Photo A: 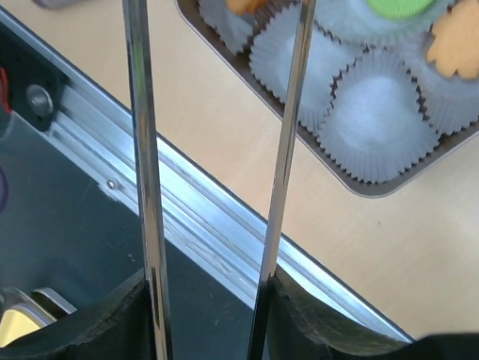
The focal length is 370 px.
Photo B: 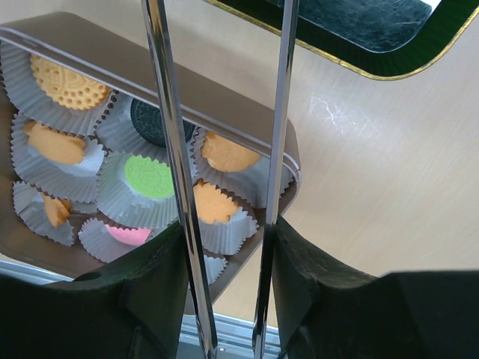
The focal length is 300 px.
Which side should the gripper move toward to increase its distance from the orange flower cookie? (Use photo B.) Right
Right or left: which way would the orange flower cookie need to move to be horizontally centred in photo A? Left
